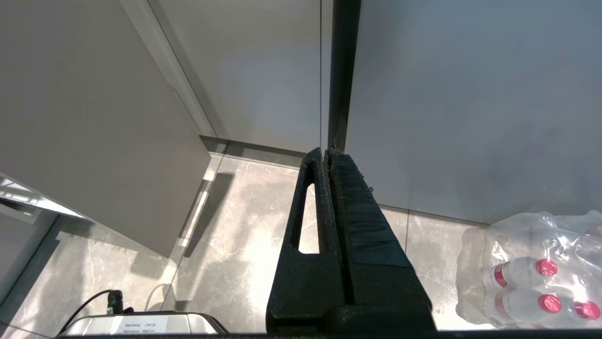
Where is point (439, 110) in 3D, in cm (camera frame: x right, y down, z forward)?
(20.8, -8.6, 46.6)

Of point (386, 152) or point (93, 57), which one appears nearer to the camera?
point (93, 57)

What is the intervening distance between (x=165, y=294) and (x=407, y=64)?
730mm

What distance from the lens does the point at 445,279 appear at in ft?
2.355

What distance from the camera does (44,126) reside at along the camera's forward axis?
0.380 metres

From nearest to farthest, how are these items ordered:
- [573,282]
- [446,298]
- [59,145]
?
[59,145] → [573,282] → [446,298]

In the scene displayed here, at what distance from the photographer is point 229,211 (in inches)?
32.62

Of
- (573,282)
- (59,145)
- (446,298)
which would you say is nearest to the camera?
(59,145)

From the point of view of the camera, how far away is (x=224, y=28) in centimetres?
52.1

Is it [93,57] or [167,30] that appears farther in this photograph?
[167,30]

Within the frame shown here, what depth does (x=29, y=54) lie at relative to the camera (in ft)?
1.152

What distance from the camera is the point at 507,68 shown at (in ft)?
1.240

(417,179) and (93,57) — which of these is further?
(417,179)

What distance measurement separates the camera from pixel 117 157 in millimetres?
506

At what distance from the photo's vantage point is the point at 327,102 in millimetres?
622

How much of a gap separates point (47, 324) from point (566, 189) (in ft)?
3.811

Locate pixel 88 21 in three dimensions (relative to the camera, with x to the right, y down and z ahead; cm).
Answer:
(-29.4, -19.9, 41.5)

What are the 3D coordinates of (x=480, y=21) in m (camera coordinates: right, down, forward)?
(0.197, -0.162, 0.338)

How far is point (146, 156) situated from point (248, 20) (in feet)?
1.024

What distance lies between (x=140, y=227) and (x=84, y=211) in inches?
5.70

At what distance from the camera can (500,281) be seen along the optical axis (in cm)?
63.6

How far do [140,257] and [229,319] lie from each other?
0.292 m

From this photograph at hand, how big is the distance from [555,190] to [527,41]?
36.1 centimetres
